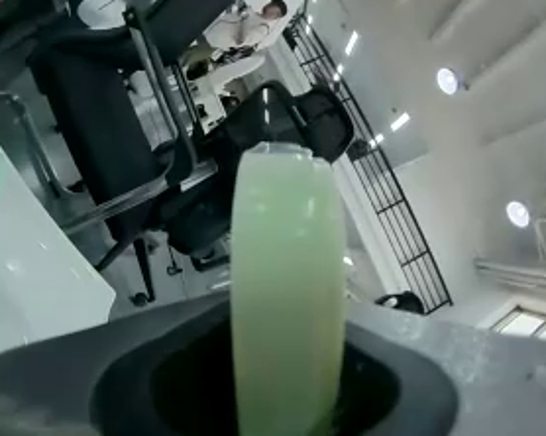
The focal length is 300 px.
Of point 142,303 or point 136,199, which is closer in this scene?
point 136,199

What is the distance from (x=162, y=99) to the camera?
49.9 centimetres

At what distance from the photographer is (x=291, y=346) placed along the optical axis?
0.249ft

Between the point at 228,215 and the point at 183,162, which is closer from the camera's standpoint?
the point at 183,162

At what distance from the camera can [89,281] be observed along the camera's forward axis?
1.189ft

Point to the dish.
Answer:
(289, 273)

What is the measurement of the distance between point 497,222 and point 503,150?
5.268 feet

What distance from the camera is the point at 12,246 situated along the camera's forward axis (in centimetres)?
25.2

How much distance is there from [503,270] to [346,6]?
680.6 cm

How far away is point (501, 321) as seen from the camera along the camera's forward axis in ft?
15.462

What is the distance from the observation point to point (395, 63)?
5928 millimetres

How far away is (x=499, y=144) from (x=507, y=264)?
8.203ft

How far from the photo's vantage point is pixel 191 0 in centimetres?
53.2

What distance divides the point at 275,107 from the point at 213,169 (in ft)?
1.068

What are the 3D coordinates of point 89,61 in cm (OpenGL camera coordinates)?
(-47.1, 37.5, -59.7)

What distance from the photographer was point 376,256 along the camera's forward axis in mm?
5754

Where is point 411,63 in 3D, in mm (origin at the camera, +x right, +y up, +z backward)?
(3177, 3278, -5676)
